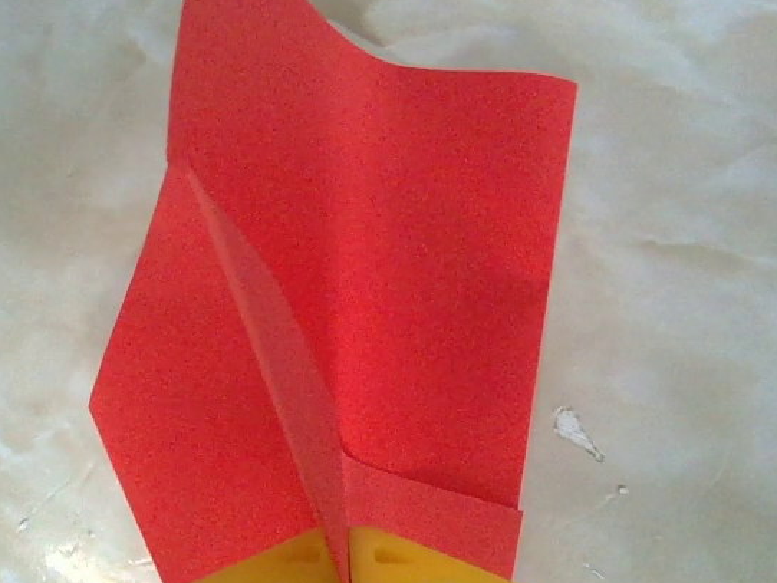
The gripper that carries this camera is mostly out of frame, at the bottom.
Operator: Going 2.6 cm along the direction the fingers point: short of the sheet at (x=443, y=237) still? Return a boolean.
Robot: True
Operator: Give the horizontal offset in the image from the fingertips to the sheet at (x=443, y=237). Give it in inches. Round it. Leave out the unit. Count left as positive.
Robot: -1
